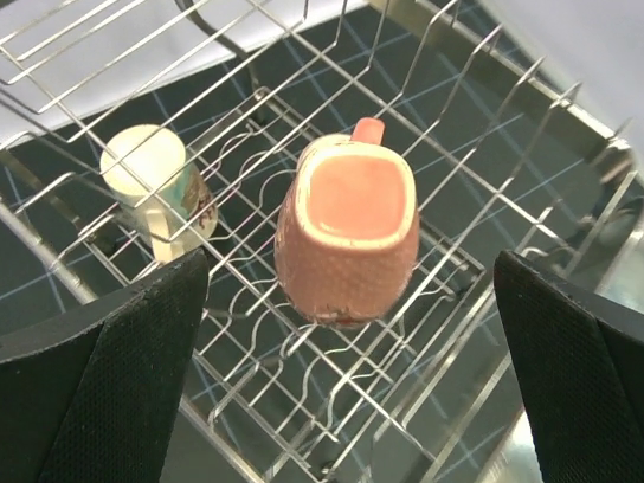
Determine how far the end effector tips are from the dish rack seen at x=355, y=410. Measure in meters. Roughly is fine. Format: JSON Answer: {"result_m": 0.43}
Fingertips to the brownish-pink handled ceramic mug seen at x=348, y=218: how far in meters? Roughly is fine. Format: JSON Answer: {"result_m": 0.02}
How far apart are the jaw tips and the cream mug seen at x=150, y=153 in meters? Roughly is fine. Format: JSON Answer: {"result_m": 0.34}
